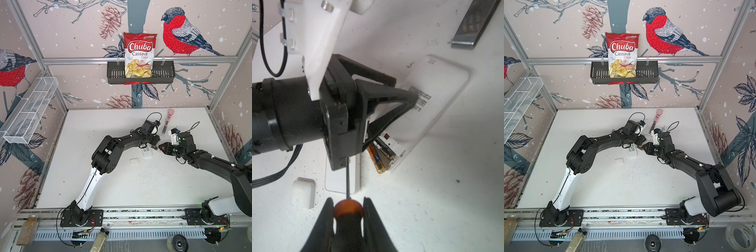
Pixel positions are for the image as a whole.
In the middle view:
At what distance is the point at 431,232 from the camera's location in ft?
0.496

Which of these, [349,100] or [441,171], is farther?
[441,171]

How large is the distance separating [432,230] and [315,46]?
0.594 ft

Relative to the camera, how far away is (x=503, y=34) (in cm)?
16.3

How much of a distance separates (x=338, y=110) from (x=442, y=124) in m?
0.123

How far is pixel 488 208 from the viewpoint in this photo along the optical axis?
5.54 inches

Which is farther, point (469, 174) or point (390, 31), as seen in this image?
point (390, 31)

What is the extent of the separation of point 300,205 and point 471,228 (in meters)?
0.219

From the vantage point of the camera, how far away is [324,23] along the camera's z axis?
0.075m

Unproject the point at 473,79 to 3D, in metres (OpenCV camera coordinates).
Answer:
(0.093, -0.044, 0.165)

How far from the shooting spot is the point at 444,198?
153 mm

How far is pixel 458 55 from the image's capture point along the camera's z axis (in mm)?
176

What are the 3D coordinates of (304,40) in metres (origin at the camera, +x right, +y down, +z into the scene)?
(-0.049, -0.054, 0.086)

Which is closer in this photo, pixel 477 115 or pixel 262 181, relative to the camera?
pixel 262 181

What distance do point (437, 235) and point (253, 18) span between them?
821 millimetres

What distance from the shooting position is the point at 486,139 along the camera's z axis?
0.496 feet

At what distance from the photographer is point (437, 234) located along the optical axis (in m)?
0.149

